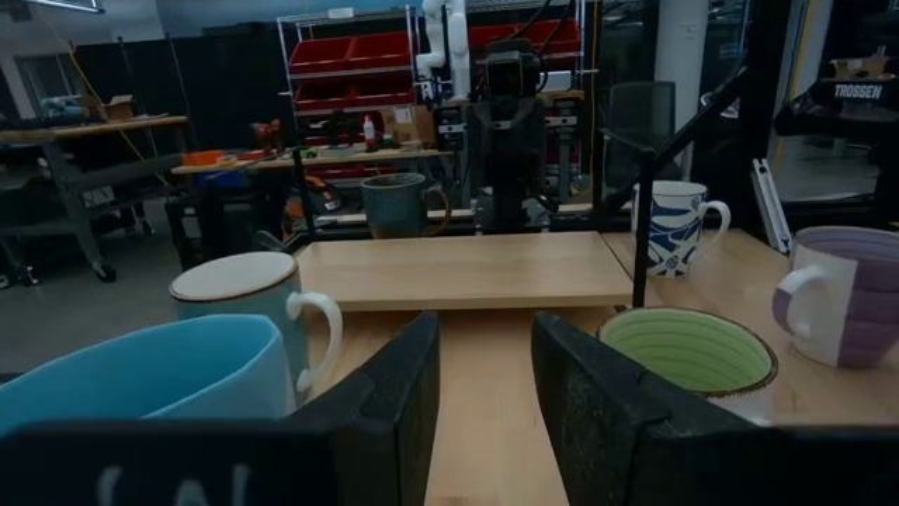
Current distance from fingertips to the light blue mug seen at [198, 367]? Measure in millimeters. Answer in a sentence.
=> Distance from the claw tips to the light blue mug seen at [198, 367] is estimated at 134 mm.
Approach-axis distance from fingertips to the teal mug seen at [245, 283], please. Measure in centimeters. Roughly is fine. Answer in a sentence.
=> The approach-axis offset between the TCP and the teal mug seen at [245, 283] is 21 cm.
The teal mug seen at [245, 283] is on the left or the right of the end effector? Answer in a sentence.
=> To line up with the teal mug seen at [245, 283], the gripper must shift left.
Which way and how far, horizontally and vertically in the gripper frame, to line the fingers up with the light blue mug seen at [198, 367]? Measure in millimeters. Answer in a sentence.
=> In the tool frame, pointing the fingers straight at the light blue mug seen at [198, 367] calls for a shift of 112 mm to the left and 47 mm down.
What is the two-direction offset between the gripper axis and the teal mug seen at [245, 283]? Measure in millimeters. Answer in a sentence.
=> To center the teal mug seen at [245, 283] on the tool axis, the gripper moves 165 mm to the left and 77 mm down.
